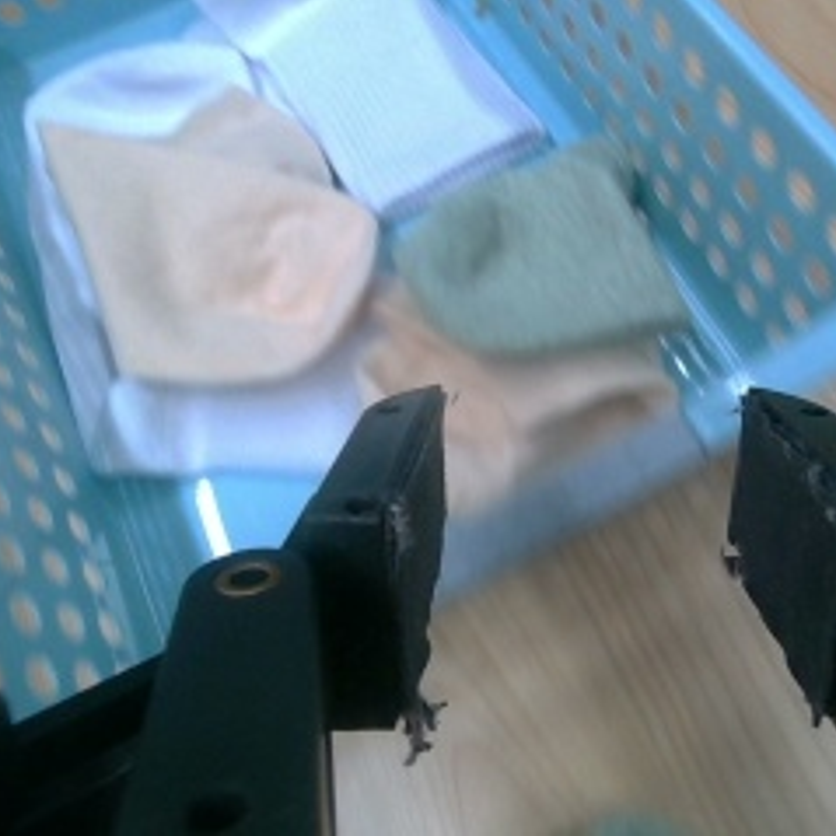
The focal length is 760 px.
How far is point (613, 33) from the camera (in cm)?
22.1
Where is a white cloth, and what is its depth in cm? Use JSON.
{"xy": [407, 106], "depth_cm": 27.1}
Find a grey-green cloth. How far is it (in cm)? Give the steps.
Position in the image: (536, 274)
Opposite edges: (425, 313), (644, 230)
Span in pixels = sqrt((644 - 425)^2 + (313 - 230)^2) = 234 px
Physical span: about 6.7 cm
Depth = focal length * physical span / span in pixels = 760 * 6.7 / 234 = 21.8 cm
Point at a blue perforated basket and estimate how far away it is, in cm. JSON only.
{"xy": [36, 554], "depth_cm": 17.8}
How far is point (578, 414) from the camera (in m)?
0.205
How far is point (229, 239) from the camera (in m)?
0.238
